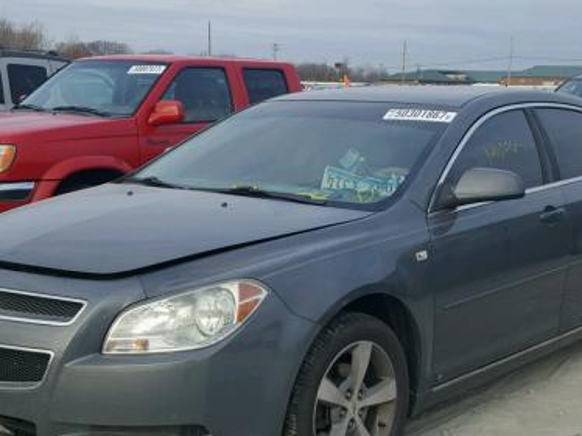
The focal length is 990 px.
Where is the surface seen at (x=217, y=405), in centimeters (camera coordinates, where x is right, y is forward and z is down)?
(-26, 340, 65)

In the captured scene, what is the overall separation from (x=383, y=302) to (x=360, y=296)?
25cm

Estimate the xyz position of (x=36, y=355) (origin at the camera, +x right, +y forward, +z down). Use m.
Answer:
(-0.88, 3.42, 0.48)

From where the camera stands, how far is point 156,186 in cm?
494

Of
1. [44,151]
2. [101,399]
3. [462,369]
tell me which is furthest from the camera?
[44,151]

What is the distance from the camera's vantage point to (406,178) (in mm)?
4442

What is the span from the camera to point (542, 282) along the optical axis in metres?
4.96

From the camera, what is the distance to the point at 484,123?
4.89 metres

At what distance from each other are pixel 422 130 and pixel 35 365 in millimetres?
2210

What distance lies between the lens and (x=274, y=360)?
3.50 m

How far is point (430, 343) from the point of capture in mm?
4250

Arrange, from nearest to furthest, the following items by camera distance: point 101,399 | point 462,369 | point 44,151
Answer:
point 101,399 → point 462,369 → point 44,151

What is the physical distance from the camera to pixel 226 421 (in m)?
3.43

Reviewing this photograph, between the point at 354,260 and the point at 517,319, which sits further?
the point at 517,319

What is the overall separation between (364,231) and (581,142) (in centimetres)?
219

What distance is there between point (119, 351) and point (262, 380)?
512 mm

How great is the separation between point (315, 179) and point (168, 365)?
1.51 meters

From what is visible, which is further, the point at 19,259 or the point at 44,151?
the point at 44,151

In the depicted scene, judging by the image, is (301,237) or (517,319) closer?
(301,237)

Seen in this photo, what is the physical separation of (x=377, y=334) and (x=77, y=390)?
4.01 feet

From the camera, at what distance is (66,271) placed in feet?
11.6

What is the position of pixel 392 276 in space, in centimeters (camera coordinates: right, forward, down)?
(42, 401, 24)

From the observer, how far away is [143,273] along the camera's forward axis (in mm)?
3509
